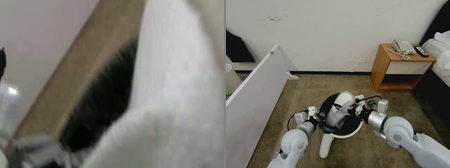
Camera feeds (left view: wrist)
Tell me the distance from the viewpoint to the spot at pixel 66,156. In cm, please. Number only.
22.0
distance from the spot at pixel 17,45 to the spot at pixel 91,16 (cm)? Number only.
36.6
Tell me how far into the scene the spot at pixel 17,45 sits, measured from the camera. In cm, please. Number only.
73.2
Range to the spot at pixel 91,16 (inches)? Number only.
38.8
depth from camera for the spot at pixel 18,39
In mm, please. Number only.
731
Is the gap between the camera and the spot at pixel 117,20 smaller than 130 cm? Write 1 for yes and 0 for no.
1
